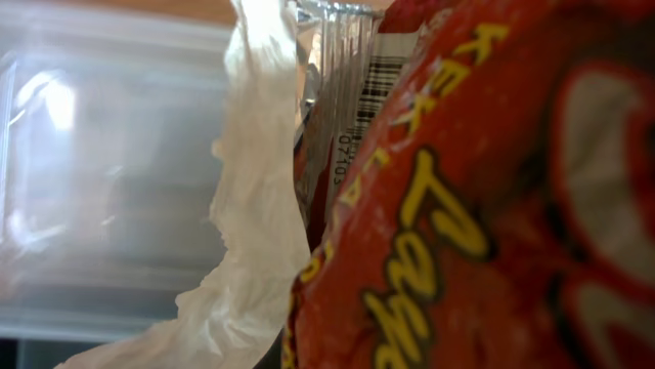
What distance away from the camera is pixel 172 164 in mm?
289

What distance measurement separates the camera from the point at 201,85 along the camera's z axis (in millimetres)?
286

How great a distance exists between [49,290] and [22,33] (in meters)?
0.216

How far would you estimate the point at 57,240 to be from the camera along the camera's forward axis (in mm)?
284

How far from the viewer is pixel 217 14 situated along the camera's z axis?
0.288 meters

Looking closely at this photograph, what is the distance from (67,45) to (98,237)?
0.162 m

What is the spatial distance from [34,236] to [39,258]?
20mm

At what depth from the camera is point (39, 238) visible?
282mm

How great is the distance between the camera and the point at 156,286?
0.293m

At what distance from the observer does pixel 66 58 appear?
0.272 meters

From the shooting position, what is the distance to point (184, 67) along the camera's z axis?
27.9cm

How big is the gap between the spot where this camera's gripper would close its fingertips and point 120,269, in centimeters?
26.9

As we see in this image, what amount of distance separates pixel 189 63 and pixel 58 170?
0.145 meters

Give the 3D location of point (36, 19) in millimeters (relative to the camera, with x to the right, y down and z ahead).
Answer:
(-243, -137, 274)

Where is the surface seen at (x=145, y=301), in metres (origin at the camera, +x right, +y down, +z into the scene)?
(-0.162, 0.103, 0.293)

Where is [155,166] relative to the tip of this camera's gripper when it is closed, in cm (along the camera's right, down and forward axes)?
(-15.0, -5.0, 19.2)

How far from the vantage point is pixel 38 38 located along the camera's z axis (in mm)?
271

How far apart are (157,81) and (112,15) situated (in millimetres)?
66

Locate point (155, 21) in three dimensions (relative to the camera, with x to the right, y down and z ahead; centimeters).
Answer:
(-14.8, -14.0, 28.1)

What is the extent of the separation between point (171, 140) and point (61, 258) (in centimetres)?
13.9

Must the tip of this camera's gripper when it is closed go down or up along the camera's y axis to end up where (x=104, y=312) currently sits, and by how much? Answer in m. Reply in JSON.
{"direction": "down", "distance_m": 0.078}
